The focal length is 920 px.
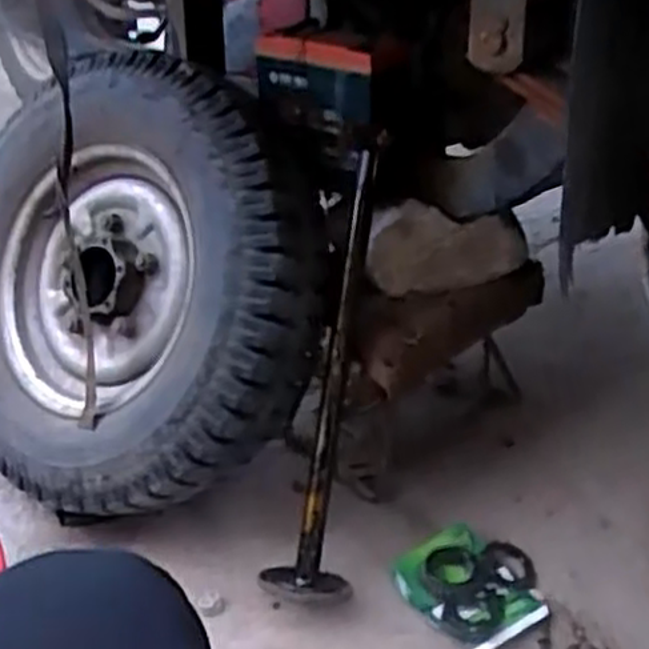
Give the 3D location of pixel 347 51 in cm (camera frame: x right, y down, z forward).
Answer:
(2.6, -31.0, 103.4)

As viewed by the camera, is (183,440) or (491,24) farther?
(183,440)

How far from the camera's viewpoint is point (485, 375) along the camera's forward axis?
1.29 meters

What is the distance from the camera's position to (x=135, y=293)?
3.633 feet

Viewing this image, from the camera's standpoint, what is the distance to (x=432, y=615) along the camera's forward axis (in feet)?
3.32

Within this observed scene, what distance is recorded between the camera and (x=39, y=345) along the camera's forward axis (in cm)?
120.9

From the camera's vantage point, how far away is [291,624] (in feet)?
3.34

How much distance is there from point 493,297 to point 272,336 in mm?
322

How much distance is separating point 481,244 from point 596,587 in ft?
1.36

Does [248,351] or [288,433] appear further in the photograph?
[288,433]

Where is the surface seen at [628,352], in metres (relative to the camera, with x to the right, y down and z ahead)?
(0.422, 0.039, 1.273)

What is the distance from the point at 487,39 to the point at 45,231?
0.64m

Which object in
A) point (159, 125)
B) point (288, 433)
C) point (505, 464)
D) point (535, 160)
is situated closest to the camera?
point (535, 160)

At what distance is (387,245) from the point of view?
1.05m

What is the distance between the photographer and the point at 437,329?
3.693 feet

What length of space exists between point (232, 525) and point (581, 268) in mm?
679

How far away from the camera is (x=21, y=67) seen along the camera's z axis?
2.22 metres

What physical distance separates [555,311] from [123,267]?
705mm

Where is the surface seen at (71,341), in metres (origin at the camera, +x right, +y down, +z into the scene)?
(-0.314, 0.021, 1.153)

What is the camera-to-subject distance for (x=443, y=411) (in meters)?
1.30

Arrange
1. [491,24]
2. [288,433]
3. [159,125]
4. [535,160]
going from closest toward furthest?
[491,24] < [535,160] < [159,125] < [288,433]

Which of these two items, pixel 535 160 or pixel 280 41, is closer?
pixel 535 160

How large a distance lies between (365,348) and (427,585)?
27.3 cm
